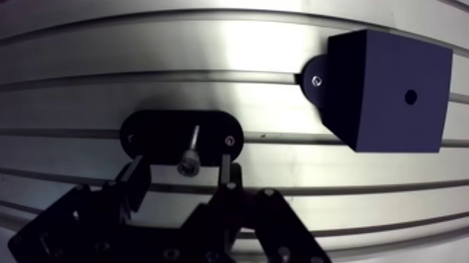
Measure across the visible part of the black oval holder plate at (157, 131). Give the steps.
Actual span ≈ 10.2 cm
Opposite edges: (120, 138), (243, 138)
Span in pixels = 243 − 120 = 123 px
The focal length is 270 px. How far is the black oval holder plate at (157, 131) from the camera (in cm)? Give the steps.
Depth = focal length × actual span ÷ span in pixels = 270 × 10.2 ÷ 123 = 22.4 cm
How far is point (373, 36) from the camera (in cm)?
13.1
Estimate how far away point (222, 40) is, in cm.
20.0
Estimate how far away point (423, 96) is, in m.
0.14
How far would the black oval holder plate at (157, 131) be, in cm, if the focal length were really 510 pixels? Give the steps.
Depth = focal length × actual span ÷ span in pixels = 510 × 10.2 ÷ 123 = 42.3 cm
